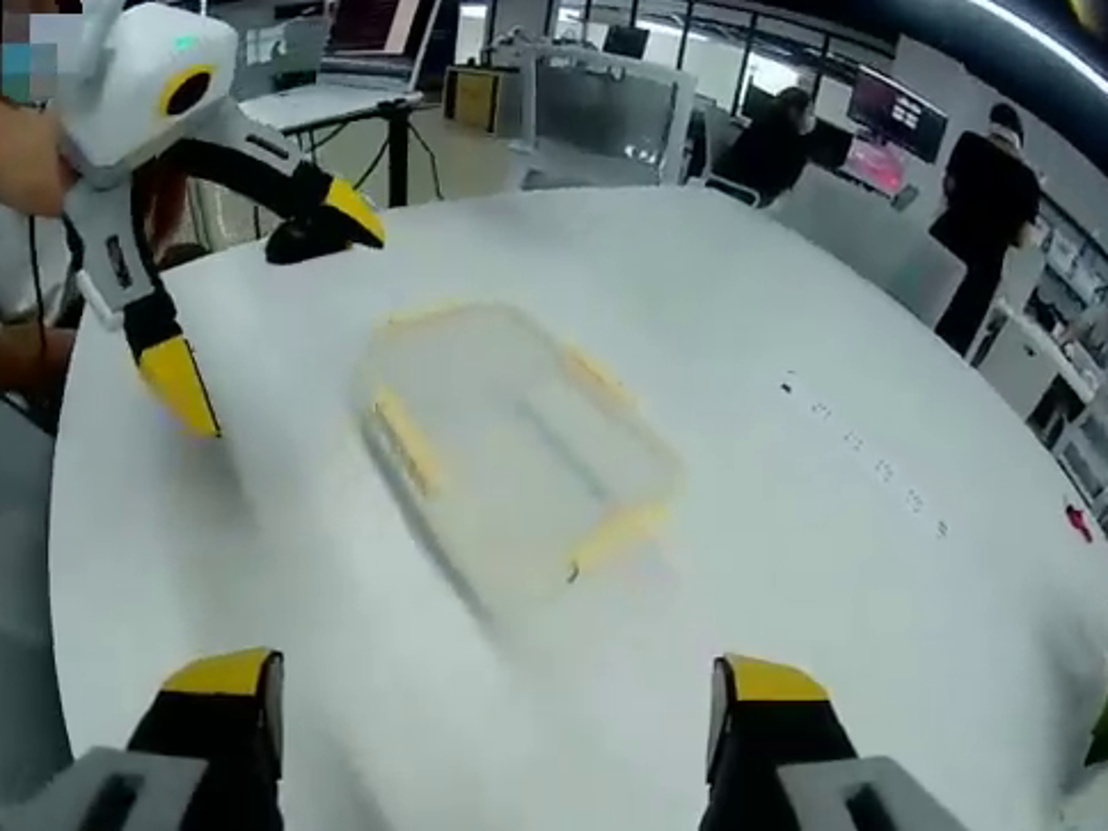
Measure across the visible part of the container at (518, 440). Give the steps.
Physical size ≈ 13.9 cm
Opposite edges: (406, 517), (604, 368)
Apparent size = sqrt((604 - 406)^2 + (517 - 368)^2) = 248 px
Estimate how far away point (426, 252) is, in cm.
49.9
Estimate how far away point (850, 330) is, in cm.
50.1
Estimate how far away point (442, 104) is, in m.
4.500
